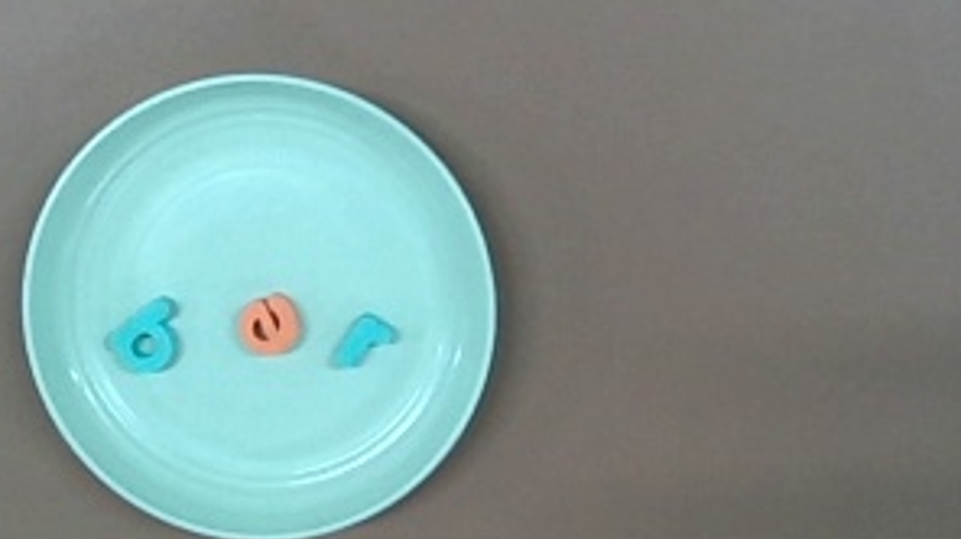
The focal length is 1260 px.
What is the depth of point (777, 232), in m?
0.548
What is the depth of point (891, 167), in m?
0.545
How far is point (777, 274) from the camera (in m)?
0.551
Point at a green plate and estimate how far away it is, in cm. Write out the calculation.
Pixel: (238, 189)
Endpoints: (24, 308), (495, 308)
Apparent size = 495 - 24 = 471 px
Real size ≈ 19.9 cm
Distance from the camera = focal length × real size / apparent size = 1260 × 19.9 / 471 = 53.2 cm
